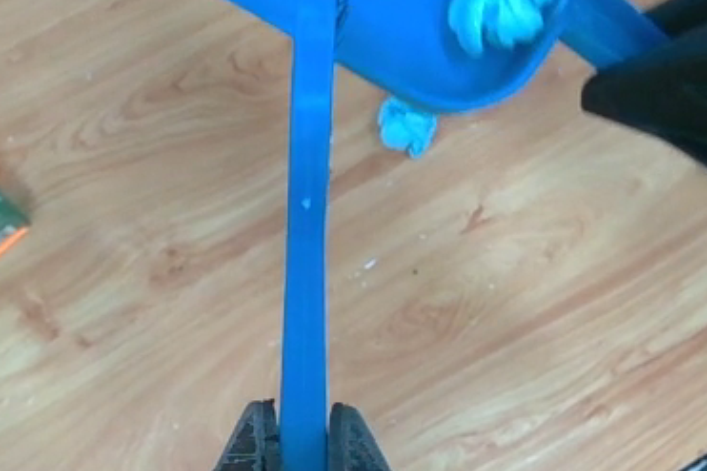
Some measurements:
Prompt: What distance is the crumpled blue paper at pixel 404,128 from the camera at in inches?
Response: 20.6 inches

